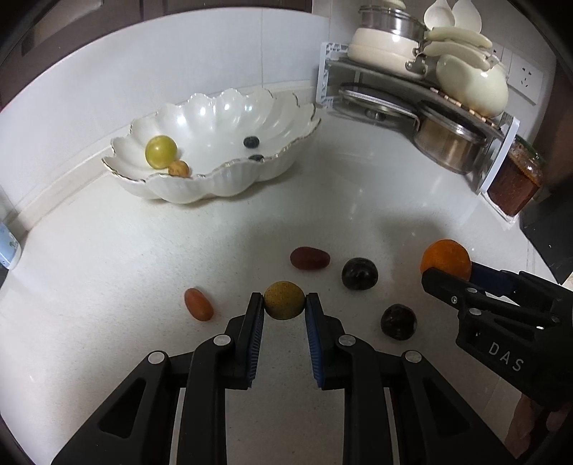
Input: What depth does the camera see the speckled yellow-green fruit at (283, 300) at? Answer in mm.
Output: 113
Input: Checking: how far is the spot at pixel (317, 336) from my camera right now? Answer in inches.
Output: 3.3
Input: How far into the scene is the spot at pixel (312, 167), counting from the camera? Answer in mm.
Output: 276
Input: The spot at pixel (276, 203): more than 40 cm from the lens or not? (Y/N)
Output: N
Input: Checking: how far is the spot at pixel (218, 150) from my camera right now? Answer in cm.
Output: 28.8
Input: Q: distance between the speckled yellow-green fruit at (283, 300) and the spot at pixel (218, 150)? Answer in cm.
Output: 25.6
